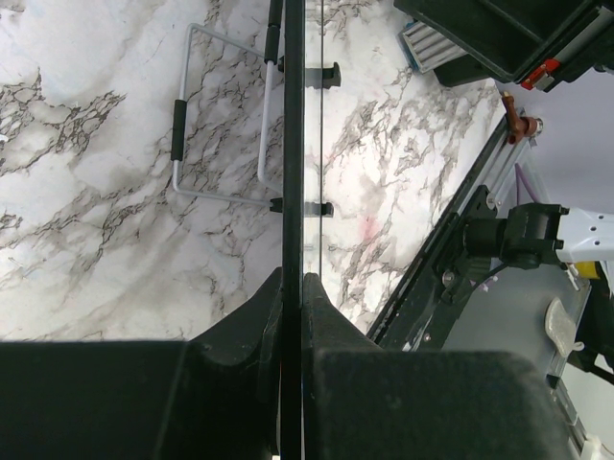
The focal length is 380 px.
Query: What's the straight distance from pixel (25, 154) over to pixel (548, 377)? Use metres. Just the number.
Result: 1.005
Query: What's the straight distance from pixel (567, 322) over to pixel (169, 72)? Use metres. Just the number.
Result: 0.961
Query: What's the straight distance from pixel (232, 55) over to pixel (490, 120)? Use metres. Just the number.
Result: 0.507
Query: For this image, determine the depth of pixel (232, 55). Use metres. Just the number.
Result: 0.364
Query: Which is further into the scene, pixel (193, 177) or pixel (490, 120)?
Result: pixel (490, 120)
Query: Which is closest to the camera between pixel (25, 154) and pixel (567, 322)?
Result: pixel (25, 154)
Query: Pixel (548, 377) and pixel (169, 72): which of them is farther from the lens?
Result: pixel (548, 377)
